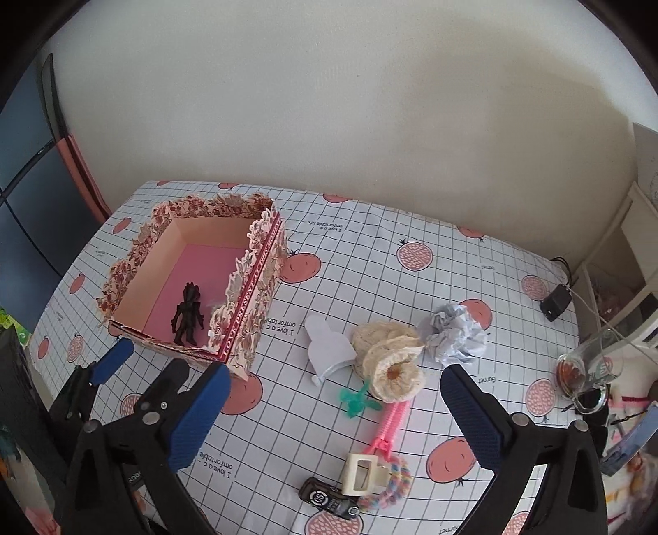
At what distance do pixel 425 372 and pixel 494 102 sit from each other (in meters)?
0.471

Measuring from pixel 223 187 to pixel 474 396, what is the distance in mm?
667

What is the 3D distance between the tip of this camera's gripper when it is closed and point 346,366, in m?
0.190

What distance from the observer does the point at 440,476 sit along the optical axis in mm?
227

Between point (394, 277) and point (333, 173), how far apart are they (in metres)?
0.303

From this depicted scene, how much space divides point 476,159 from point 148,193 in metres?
0.903

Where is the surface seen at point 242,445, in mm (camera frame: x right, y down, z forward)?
(-112, 194, 257)

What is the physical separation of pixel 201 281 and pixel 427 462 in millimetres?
438

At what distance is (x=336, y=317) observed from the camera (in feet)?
1.178

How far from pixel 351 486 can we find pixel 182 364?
0.207 m

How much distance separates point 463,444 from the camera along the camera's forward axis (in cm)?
24.8

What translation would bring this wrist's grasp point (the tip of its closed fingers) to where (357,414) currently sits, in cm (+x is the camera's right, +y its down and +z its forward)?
(3.0, 11.5, 15.3)

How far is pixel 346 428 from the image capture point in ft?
0.894

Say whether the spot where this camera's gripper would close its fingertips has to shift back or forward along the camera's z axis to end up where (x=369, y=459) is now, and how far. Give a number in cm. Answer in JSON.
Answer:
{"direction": "forward", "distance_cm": 9.9}

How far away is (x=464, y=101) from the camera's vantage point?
12.21 inches

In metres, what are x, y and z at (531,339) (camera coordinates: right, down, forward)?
(0.335, 0.083, 0.321)

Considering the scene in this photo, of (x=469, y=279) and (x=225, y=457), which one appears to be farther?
(x=469, y=279)

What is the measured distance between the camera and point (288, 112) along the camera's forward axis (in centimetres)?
44.2

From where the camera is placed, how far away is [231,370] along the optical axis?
10.15 inches

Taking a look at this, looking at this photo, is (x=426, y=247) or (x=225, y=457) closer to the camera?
(x=225, y=457)

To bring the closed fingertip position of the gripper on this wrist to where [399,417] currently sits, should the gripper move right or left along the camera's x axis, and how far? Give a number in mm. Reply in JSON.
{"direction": "right", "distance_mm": 76}

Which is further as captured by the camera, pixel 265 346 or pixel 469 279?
pixel 469 279

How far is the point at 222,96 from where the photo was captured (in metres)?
0.429

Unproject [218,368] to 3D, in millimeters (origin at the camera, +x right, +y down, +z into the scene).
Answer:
(-49, 34, 98)

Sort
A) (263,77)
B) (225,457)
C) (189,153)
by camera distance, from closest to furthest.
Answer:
(225,457), (263,77), (189,153)

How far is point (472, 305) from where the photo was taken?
0.364 m

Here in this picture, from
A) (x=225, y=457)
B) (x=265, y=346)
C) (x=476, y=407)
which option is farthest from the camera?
(x=265, y=346)
